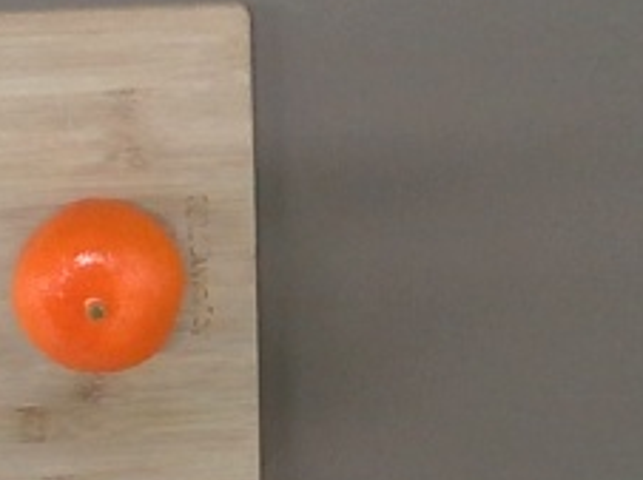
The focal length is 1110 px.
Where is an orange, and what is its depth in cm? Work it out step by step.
Location: (98, 276)
Opposite edges: (12, 285), (183, 285)
Size in pixels = 183 - 12 = 171 px
Actual size ≈ 7.2 cm
Distance from the camera = focal length * actual size / size in pixels = 1110 * 7.2 / 171 = 46.7 cm
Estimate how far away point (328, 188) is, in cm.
51.7
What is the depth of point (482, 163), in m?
0.52
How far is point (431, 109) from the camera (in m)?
0.51
